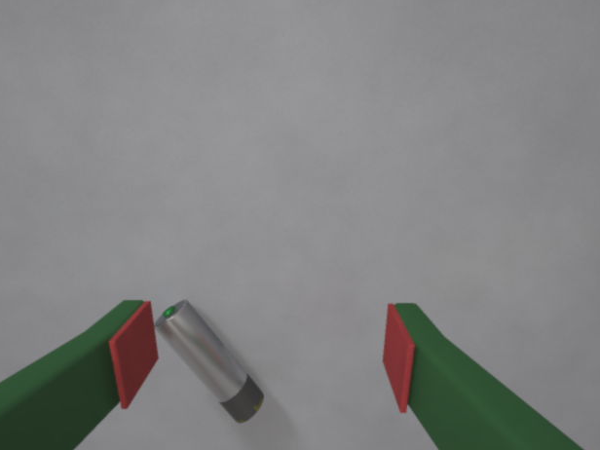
How far into the scene is the battery seen at (209, 360), counting from the camera? In mm, please. Roughly is fine. Answer in JSON. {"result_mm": 116}
How far into the scene is the surface at (335, 241), counting from the camera? In mm, please. Roughly is fine. Answer in JSON. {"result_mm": 117}
How far into the scene is the surface at (362, 167), counting from the camera? In mm, please. Roughly is fine. Answer in JSON. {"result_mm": 110}
